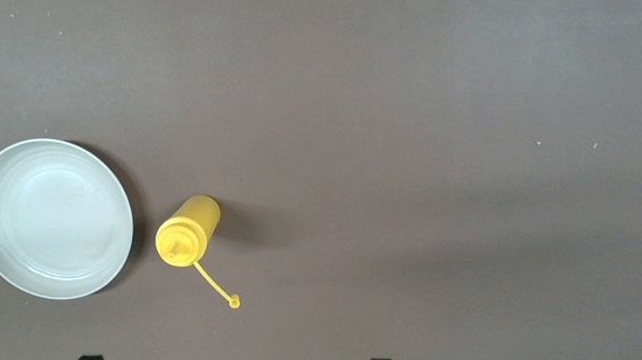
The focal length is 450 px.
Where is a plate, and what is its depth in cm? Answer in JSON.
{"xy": [50, 207], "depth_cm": 55.4}
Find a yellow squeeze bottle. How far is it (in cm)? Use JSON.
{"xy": [183, 236], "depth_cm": 40.6}
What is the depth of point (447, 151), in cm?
52.8
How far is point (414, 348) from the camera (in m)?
0.580
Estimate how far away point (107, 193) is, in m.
0.546
